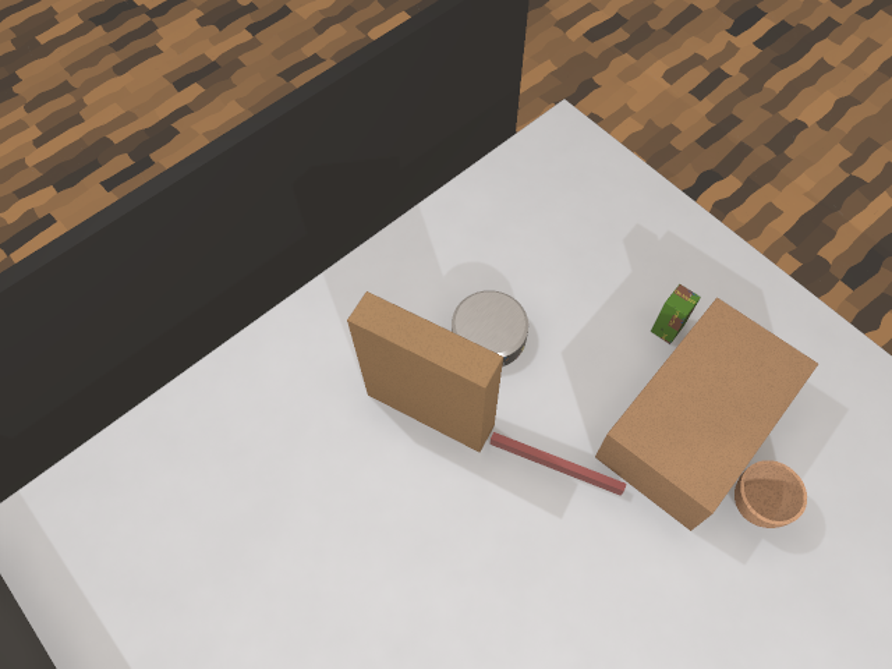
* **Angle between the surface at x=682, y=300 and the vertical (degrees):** 90
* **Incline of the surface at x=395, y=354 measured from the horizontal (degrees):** 90
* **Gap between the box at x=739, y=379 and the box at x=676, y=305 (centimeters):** 1.2
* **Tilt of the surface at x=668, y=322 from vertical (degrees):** 0
